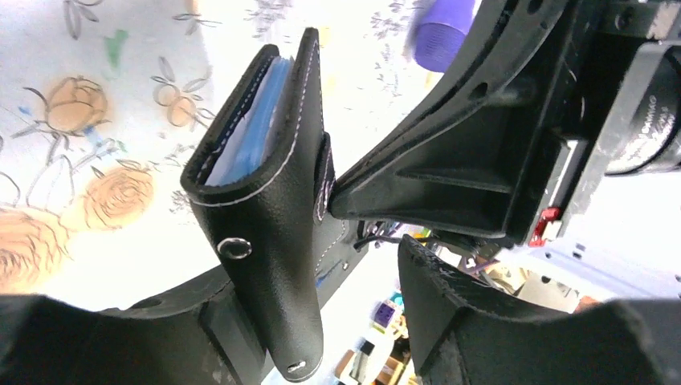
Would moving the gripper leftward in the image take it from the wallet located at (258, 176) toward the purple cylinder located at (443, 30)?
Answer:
No.
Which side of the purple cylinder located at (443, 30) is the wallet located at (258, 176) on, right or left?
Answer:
Left.
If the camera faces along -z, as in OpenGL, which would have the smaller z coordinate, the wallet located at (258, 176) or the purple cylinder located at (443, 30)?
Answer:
The purple cylinder.
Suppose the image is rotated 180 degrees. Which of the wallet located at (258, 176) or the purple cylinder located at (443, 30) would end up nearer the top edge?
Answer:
The wallet.
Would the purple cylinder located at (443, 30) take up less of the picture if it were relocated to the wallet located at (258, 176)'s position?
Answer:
No.
